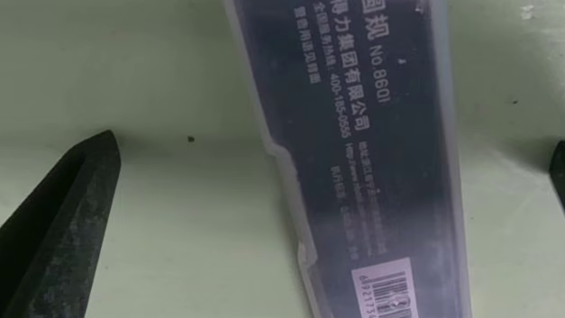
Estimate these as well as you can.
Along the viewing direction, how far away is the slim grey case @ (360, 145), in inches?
About 4 inches

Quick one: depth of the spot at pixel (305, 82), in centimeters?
About 10 centimeters

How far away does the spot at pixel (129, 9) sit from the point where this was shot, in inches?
About 4 inches

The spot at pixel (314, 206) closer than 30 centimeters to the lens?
Yes

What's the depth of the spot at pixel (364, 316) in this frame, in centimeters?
About 13 centimeters

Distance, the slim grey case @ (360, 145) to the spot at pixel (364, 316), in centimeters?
About 5 centimeters

